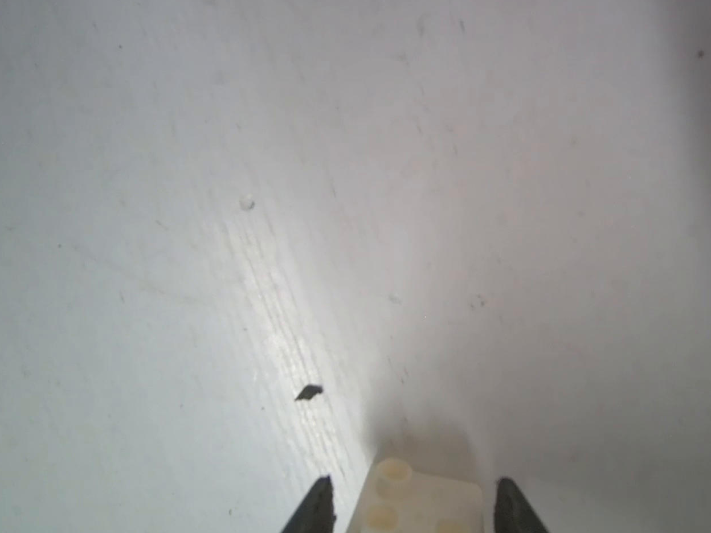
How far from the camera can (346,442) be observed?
109 mm

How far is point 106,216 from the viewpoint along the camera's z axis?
0.118 metres

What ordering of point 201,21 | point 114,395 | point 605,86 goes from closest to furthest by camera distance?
point 605,86 < point 201,21 < point 114,395

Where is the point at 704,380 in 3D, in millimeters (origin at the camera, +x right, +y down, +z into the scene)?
(85, 26, 82)

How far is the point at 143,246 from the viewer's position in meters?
0.116

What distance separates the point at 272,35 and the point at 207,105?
0.077 feet

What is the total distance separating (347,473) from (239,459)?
0.033m

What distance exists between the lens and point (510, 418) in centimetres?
9.6

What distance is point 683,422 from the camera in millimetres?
84

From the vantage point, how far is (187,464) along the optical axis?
12.3cm

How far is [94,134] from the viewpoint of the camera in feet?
0.378

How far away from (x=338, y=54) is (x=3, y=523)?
0.182 metres

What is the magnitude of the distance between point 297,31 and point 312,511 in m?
0.102

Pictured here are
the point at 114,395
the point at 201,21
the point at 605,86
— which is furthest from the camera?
the point at 114,395

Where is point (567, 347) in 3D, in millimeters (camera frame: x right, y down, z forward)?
(54, 19, 90)

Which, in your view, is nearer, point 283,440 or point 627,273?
point 627,273

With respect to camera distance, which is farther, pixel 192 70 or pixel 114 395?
pixel 114 395

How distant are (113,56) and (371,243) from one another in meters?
0.081

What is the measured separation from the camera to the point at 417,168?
93 millimetres

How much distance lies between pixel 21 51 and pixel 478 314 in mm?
139

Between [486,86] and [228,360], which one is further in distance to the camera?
[228,360]

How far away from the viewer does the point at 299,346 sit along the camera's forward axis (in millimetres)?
108

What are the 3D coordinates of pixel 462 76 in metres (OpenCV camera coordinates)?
(0.026, -0.041, 0.088)
